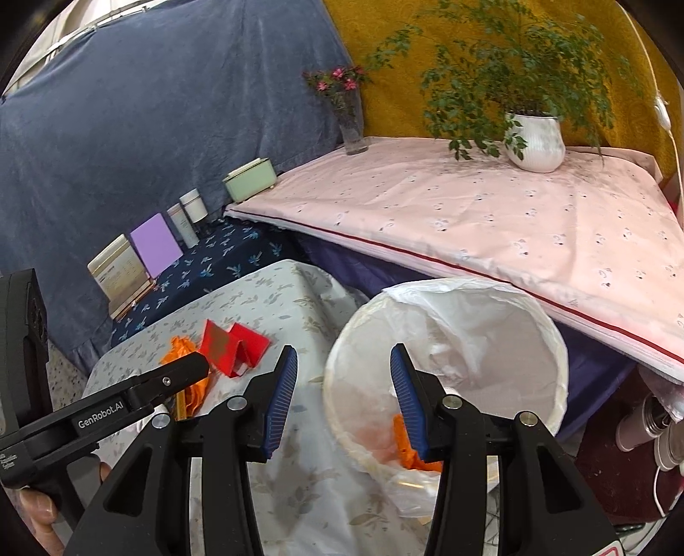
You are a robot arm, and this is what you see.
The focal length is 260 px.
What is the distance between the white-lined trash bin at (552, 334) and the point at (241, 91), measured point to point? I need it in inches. 45
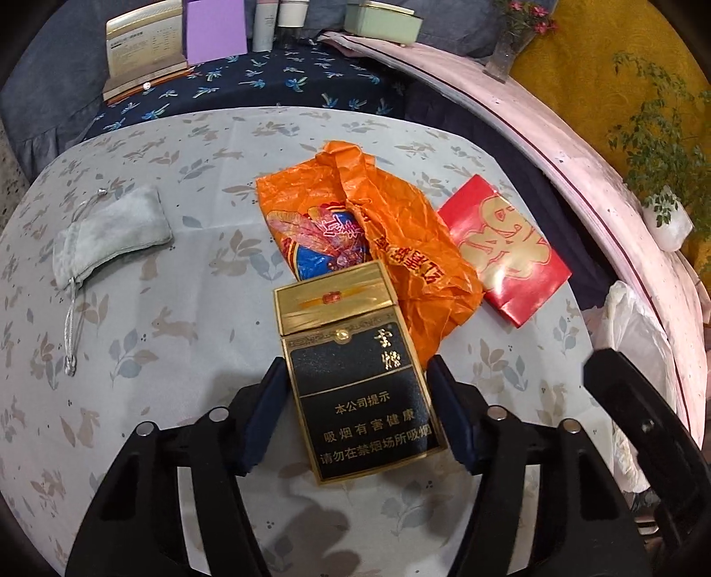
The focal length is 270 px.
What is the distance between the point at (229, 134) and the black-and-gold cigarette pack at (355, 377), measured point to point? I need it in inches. 9
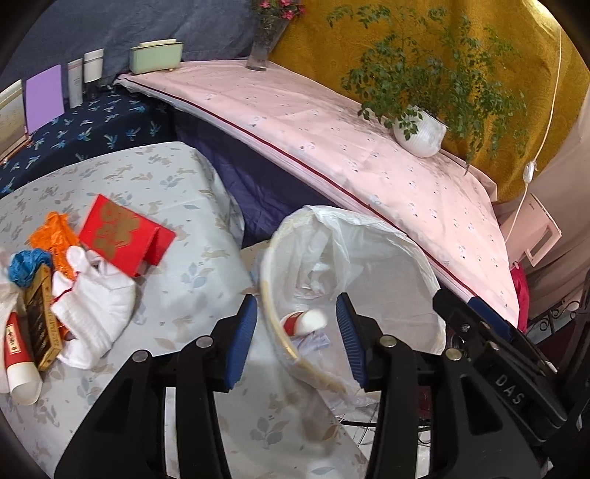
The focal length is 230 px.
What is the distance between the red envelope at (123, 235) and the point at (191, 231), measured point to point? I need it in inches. 3
